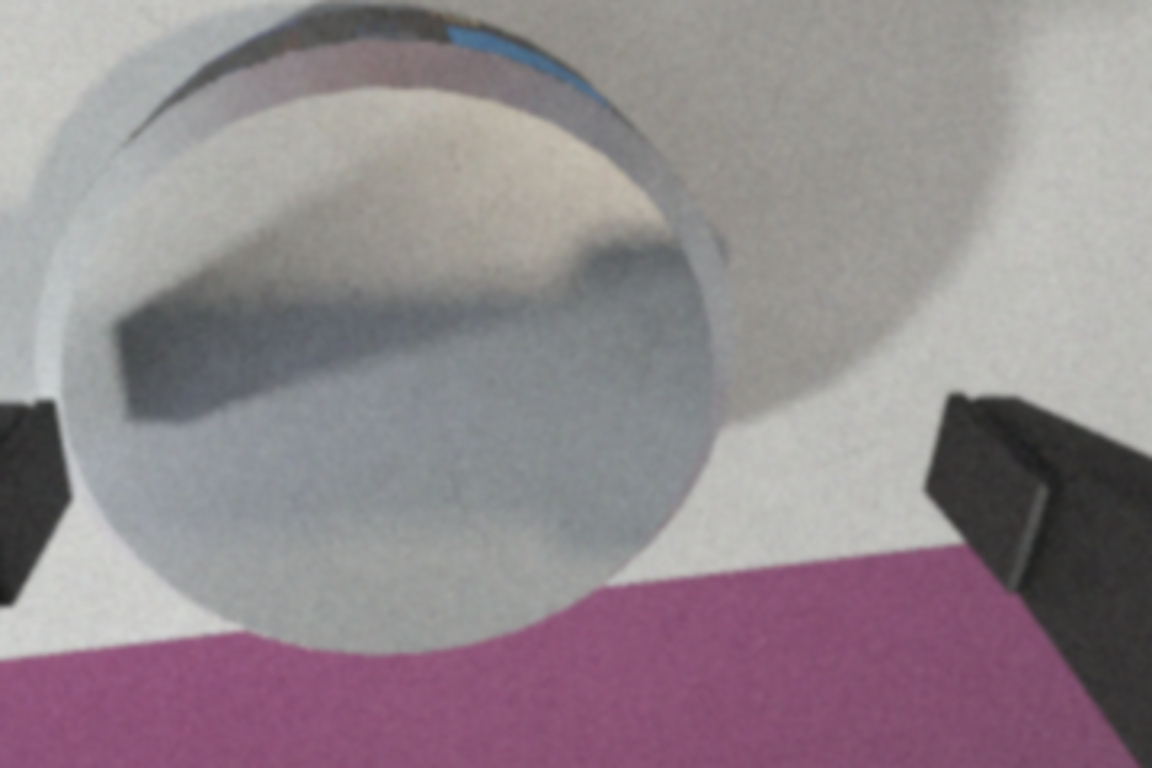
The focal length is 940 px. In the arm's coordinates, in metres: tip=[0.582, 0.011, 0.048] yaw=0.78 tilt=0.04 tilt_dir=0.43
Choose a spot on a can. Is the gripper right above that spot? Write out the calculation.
Can: at (385, 337)
Spot straight below the gripper: (496, 401)
Error right in the picture ≈ -0.013 m
Error up in the picture ≈ 0.009 m
Picture right, in the arm's axes = (cos(yaw), sin(yaw)) = (cos(0.78), sin(0.78)) = (0.711, 0.703)
Picture up, in the arm's axes = (-sin(yaw), cos(yaw)) = (-0.703, 0.711)
Move = error right × picture right + error up × picture up = -0.013 × (0.711, 0.703) + 0.009 × (-0.703, 0.711) = (-0.016, -0.003) m
Target = tip + move = (0.582, 0.011) + (-0.016, -0.003) = (0.566, 0.008) m
Distance to move = √((-0.016)² + (-0.003)²) = 0.016 m
Lined up (within 0.02 m)? 0.016 < 0.02, so yes
